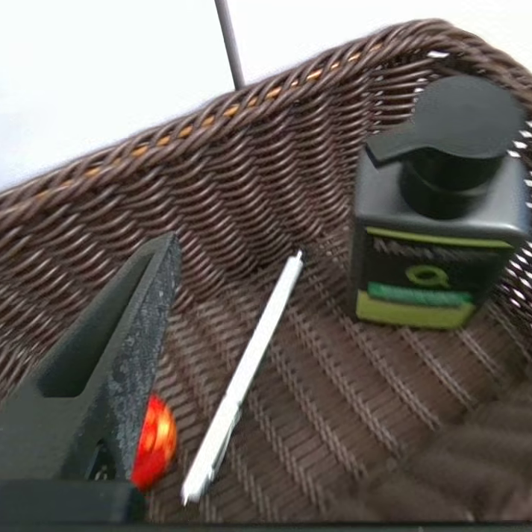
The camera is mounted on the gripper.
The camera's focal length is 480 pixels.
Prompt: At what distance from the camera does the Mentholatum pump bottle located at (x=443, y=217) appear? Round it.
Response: The range from the camera to the Mentholatum pump bottle located at (x=443, y=217) is 16 centimetres.

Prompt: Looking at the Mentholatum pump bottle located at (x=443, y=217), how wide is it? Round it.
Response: Width-wise, the Mentholatum pump bottle located at (x=443, y=217) comes in at 6 centimetres.

